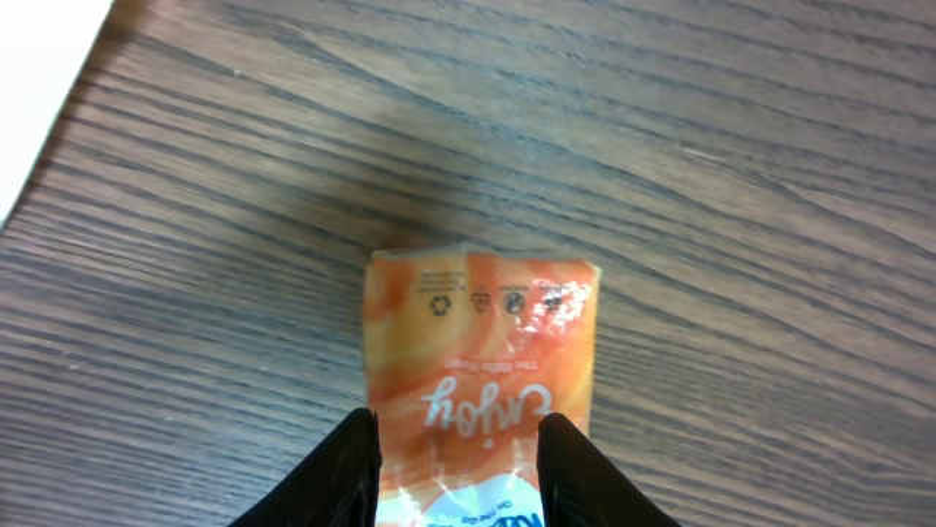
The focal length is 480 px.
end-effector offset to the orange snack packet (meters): right: 0.00, then up: 0.02, then forward: 0.02
